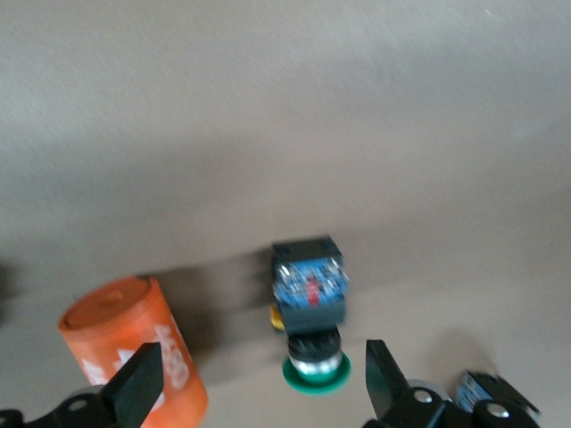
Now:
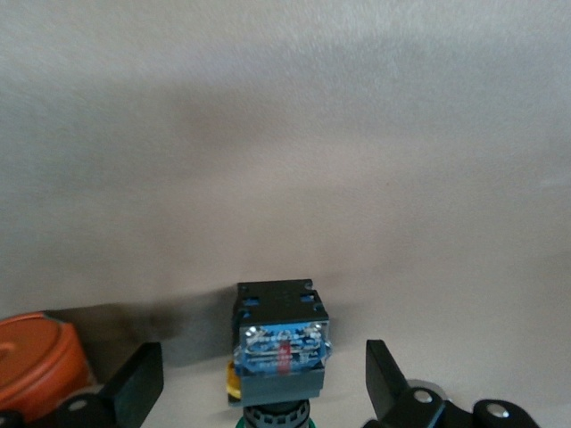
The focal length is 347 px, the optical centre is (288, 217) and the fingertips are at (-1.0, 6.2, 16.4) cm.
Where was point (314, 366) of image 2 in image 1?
[337, 298]
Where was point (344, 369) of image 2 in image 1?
[365, 309]
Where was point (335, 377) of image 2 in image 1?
[358, 315]
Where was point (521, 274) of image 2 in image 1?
[513, 217]
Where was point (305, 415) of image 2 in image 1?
[337, 343]
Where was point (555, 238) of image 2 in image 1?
[538, 182]
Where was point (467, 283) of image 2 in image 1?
[465, 230]
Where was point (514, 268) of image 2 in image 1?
[505, 214]
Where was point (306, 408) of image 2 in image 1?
[336, 336]
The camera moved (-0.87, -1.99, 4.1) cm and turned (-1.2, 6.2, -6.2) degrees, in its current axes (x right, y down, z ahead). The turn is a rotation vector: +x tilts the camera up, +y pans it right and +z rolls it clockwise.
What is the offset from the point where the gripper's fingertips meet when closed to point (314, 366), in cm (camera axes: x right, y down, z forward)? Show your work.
Match in image 1: (337, 298)
Lens distortion: small
With the camera's turn undone = (337, 298) rotated by (1.2, -6.2, 6.2) degrees = (291, 293)
Disparity in y = 293 - 366 = -73 px
Pixels from centre = 293 - 217 = 76 px
Depth = (focal length * move down - pixels from centre * move ahead) / disparity = (347 * (-1.99) - 76 * 4.1) / (-73) = (-690.53 - 311.6) / (-73) = -1002.13 / (-73) = 13.7 cm
Right of the camera = (x - centre x) * depth / focal length = (314 - 288) * 13.7 / 347 = 1.0 cm
Down from the camera = (y - centre y) * depth / focal length = (366 - 217) * 13.7 / 347 = 5.9 cm
Offset = (right, down, depth) - fingertips = (1.0, 5.9, 13.7) - (-1.0, 6.2, 16.4) = (2.0, -0.3, -2.7) cm
If I closed now, would that point be between the fingertips? maybe
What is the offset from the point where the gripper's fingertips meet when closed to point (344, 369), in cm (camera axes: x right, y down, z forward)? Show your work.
Match in image 1: (365, 309)
Lens distortion: small
With the camera's turn undone = (365, 309) rotated by (1.2, -6.2, 6.2) degrees = (316, 305)
Disparity in y = 305 - 369 = -64 px
Pixels from centre = 305 - 217 = 88 px
Depth = (focal length * move down - pixels from centre * move ahead) / disparity = (347 * (-1.99) - 88 * 4.1) / (-64) = (-690.53 - 360.8) / (-64) = -1051.33 / (-64) = 16.4 cm
Right of the camera = (x - centre x) * depth / focal length = (344 - 288) * 16.4 / 347 = 2.6 cm
Down from the camera = (y - centre y) * depth / focal length = (369 - 217) * 16.4 / 347 = 7.2 cm
Offset = (right, down, depth) - fingertips = (2.6, 7.2, 16.4) - (-1.0, 6.2, 16.4) = (3.6, 1.0, 0.0) cm
If I closed now, would that point be between the fingertips? maybe
